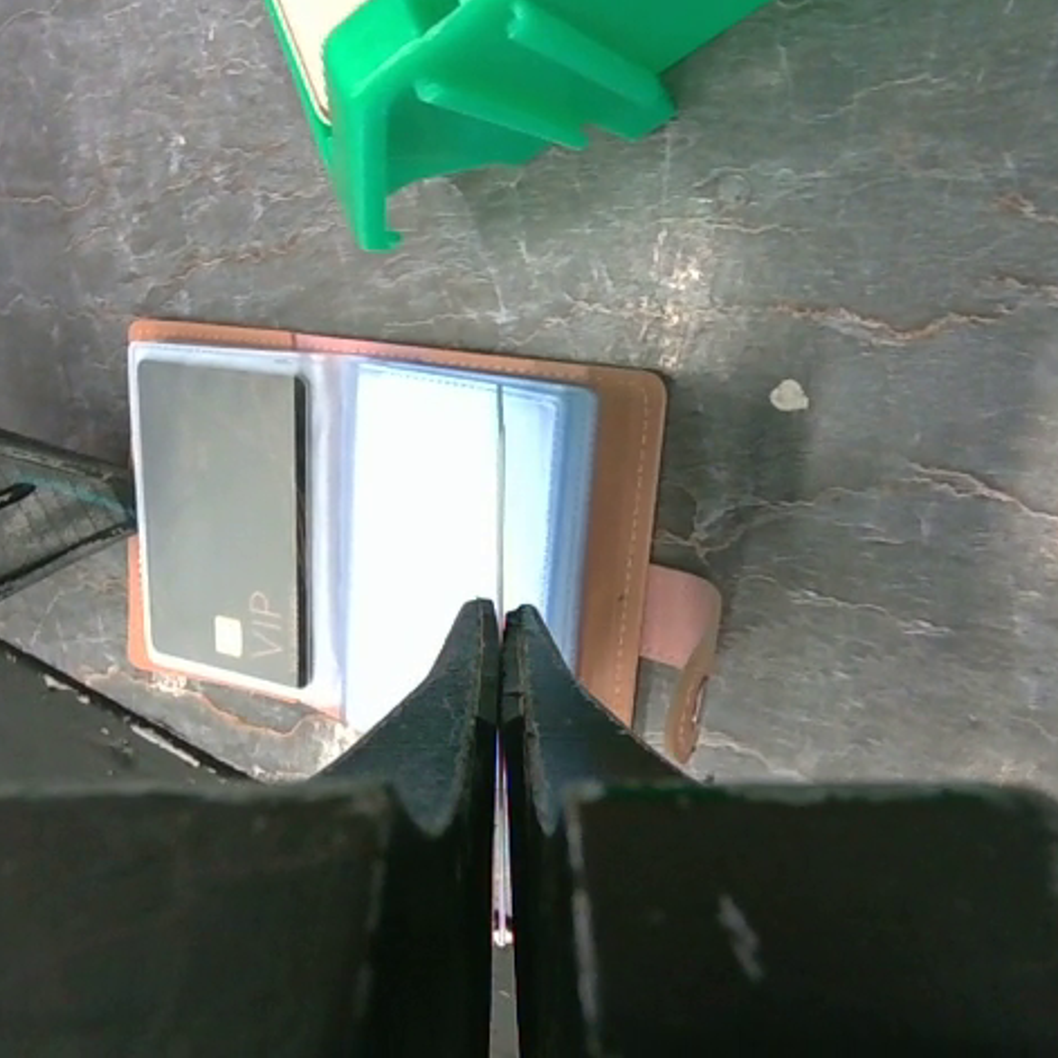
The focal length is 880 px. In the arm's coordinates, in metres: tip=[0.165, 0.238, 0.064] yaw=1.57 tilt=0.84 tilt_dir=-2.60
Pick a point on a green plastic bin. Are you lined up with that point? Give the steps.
Green plastic bin: at (450, 75)
Where the gripper would land, going straight down: (618, 563)
Offset right in the image ≈ 0.004 m
Offset up in the image ≈ 0.082 m
Image right, in the arm's axes = (cos(yaw), sin(yaw)) = (cos(1.57), sin(1.57)) = (0.001, 1.000)
Image up, in the arm's axes = (-sin(yaw), cos(yaw)) = (-1.000, 0.001)
Move = offset right · image right + offset up · image up = 0.004 · (0.001, 1.000) + 0.082 · (-1.000, 0.001) = (-0.082, 0.004) m
New position = tip + move = (0.165, 0.238) + (-0.082, 0.004) = (0.083, 0.242) m
Distance to move = √((-0.082)² + 0.004²) = 0.082 m
Lined up (within 0.02 m)? 0.082 ≥ 0.02, so no
